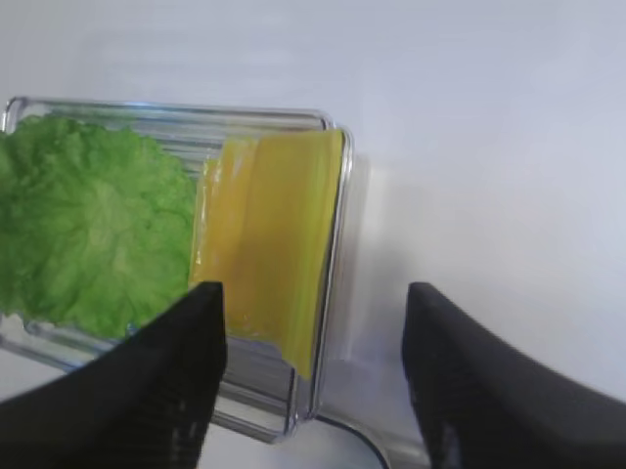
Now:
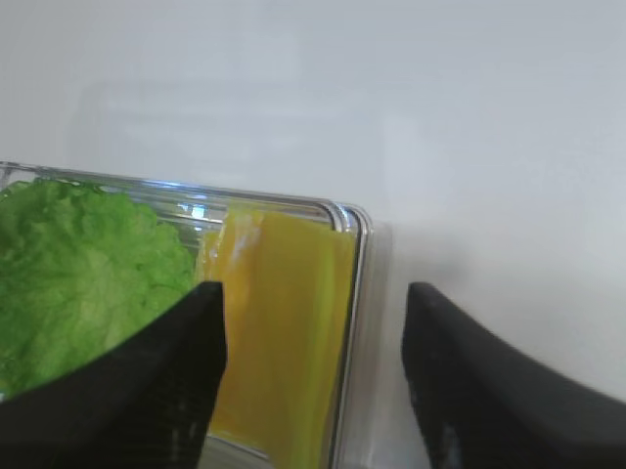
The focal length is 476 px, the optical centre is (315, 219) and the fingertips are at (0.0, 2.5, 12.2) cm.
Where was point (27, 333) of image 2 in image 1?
[40, 255]
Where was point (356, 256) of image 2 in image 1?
[339, 175]
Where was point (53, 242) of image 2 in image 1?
[63, 174]
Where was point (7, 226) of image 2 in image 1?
[22, 154]
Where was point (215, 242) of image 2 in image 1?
[215, 169]
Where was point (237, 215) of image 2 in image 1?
[234, 142]
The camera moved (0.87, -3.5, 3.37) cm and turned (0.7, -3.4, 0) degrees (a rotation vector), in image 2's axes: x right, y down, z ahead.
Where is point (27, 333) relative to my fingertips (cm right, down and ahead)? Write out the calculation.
Same point in image 1: (40, 255)
Lens distortion: small
Corrected for the turn = (40, 255) rotated by (-0.7, 3.4, 0) degrees = (76, 260)
Parallax in y = 260 - 333 = -73 px
Pixels from centre = 260 - 219 = 41 px
Depth = (focal length * move down - pixels from centre * move ahead) / parallax = (476 * (-3.5) - 41 * 3.37) / (-73) = (-1666 - 138.17) / (-73) = -1804.17 / (-73) = 24.7 cm
Right of the camera ~ -14.7 cm
Down from the camera ~ 5.9 cm
Offset = (right, down, depth) - fingertips = (-14.7, 5.9, 24.7) - (0.0, 2.5, 12.2) = (-14.7, 3.4, 12.5) cm
Between the fingers? no
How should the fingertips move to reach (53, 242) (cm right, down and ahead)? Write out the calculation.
Same point in image 1: (63, 174)
Lens distortion: small
Corrected for the turn = (63, 174) rotated by (-0.7, 3.4, 0) degrees = (98, 181)
Parallax in y = 181 - 242 = -61 px
Pixels from centre = 181 - 219 = -38 px
Depth = (focal length * move down - pixels from centre * move ahead) / parallax = (476 * (-3.5) - (-38) * 3.37) / (-61) = (-1666 - (-128.06)) / (-61) = -1537.94 / (-61) = 25.2 cm
Right of the camera ~ -13.7 cm
Down from the camera ~ 1.2 cm
Offset = (right, down, depth) - fingertips = (-13.7, 1.2, 25.2) - (0.0, 2.5, 12.2) = (-13.7, -1.3, 13.0) cm
Between the fingers? no
